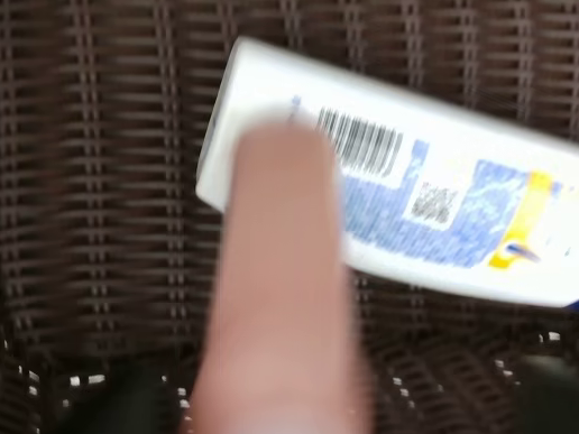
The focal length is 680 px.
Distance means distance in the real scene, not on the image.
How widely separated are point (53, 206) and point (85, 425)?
0.14m

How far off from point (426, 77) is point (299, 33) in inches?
1.94

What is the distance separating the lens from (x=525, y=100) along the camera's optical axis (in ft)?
0.83

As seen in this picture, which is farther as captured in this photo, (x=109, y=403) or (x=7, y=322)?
(x=7, y=322)

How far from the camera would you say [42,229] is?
22.3 cm

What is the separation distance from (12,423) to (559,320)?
20.3cm

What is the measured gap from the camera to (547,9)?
0.816 feet

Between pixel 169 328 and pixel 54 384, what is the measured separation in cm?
4.0

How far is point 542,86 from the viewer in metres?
0.26

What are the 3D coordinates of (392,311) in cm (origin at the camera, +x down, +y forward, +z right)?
(3.6, 25.6, 3.9)

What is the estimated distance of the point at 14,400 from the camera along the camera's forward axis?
0.22 m

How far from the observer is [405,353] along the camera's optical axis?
0.830ft

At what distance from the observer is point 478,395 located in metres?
0.24

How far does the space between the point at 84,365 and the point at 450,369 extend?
0.13 meters

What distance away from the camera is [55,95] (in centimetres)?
21.8

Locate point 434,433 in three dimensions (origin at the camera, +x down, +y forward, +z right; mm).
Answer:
(72, 225, 48)

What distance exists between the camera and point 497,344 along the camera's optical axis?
0.26 meters

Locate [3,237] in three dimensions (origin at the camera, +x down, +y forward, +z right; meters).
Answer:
(0.006, 0.220, -0.090)

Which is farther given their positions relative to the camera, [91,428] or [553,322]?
[553,322]

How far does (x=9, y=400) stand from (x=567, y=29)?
0.23m
